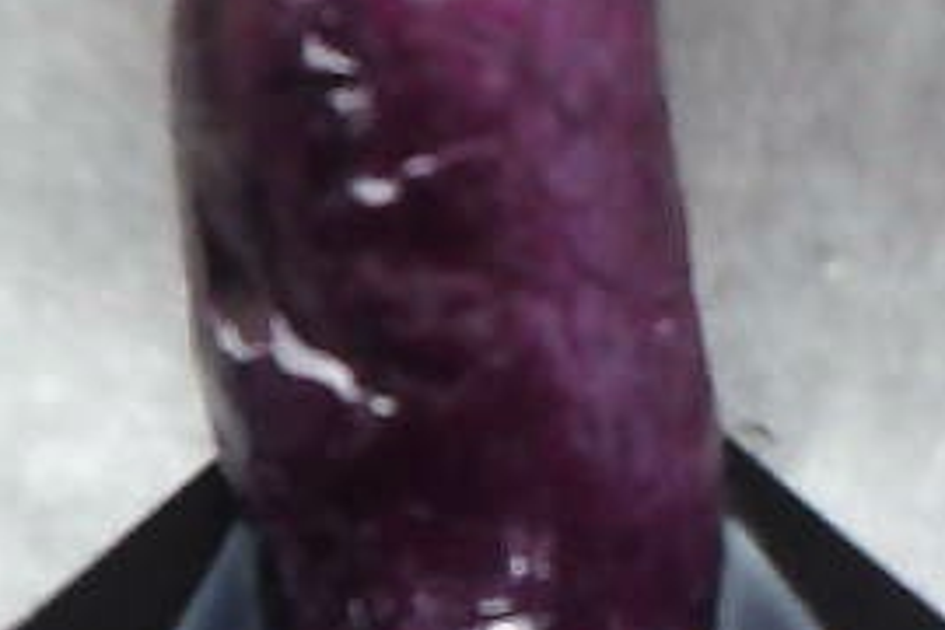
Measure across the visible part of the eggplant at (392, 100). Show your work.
Real size ≈ 3.2 cm
Endpoints: (176, 123), (656, 73)
Size in pixels = √((656 - 176)² + (123 - 73)²) = 483 px
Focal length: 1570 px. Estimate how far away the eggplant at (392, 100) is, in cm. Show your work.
Depth = focal length · real size / size in pixels = 1570 · 3.2 / 483 = 10.4 cm
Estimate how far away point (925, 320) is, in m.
0.142
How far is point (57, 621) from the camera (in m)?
0.096
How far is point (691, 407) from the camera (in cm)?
10.8
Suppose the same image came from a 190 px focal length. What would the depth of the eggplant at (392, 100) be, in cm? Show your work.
Depth = focal length · real size / size in pixels = 190 · 3.2 / 483 = 1.3 cm
